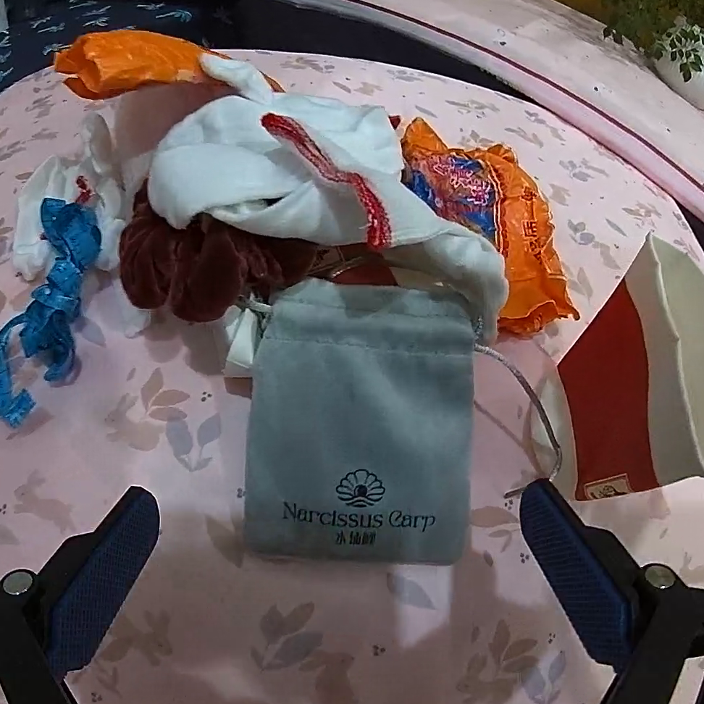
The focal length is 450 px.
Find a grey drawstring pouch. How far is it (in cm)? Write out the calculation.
Pixel: (361, 409)
Edge pixels: (354, 559), (367, 286)
Apparent size = sqrt((367 - 354)^2 + (559 - 286)^2) = 273 px
True size: about 9.0 cm
Distance = focal length * true size / apparent size = 450 * 9.0 / 273 = 14.8 cm
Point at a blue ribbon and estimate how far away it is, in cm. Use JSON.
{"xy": [71, 229], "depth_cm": 16.5}
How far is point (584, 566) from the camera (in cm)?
7.4
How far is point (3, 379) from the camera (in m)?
0.153
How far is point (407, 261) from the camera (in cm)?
14.6
